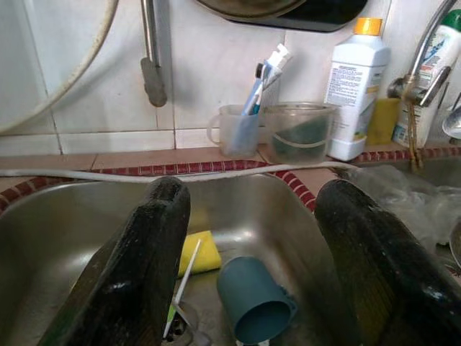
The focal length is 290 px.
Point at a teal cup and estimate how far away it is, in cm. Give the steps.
Position in the image: (253, 298)
Endpoints: (229, 319), (274, 280)
Apparent size = √((274 - 229)² + (319 - 280)²) = 60 px
Physical size ≈ 7.6 cm
Distance from the camera = focal length × physical size / apparent size = 290 × 7.6 / 60 = 36.7 cm
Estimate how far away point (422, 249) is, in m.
0.066
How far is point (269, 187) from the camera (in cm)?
48.1
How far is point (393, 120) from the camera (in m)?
0.592
